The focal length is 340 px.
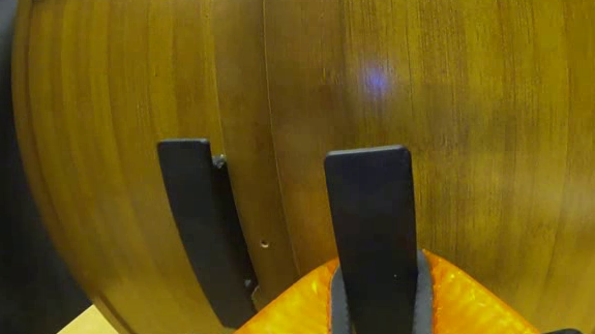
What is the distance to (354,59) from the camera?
0.154 m

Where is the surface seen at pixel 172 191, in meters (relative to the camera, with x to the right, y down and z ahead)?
(-0.070, 0.017, 0.174)

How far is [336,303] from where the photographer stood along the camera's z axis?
0.372 feet

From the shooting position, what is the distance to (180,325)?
27.4 centimetres

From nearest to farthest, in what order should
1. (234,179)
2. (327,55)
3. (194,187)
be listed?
(327,55)
(194,187)
(234,179)

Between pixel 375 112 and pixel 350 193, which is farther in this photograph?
pixel 375 112

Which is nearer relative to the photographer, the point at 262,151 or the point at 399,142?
the point at 399,142

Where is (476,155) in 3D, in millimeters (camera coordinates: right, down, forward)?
(96, -5, 160)

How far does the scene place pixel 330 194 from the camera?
12.5cm

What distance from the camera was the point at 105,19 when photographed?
18.8cm

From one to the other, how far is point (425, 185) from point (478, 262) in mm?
74

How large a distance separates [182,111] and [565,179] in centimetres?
24.1

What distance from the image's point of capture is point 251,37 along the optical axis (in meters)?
0.169

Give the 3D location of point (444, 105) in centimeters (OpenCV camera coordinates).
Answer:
(7.5, -3.5, 15.4)

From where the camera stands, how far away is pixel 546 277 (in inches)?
6.97

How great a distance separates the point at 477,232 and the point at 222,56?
189 millimetres

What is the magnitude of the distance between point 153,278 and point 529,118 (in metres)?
0.310

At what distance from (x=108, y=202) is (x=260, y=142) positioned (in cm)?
15.2

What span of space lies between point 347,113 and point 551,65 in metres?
0.120

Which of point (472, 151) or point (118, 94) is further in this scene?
point (118, 94)

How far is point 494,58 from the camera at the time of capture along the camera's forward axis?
14.0 cm

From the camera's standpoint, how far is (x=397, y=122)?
6.32 inches

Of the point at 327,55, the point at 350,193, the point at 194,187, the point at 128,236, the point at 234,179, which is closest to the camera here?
the point at 350,193
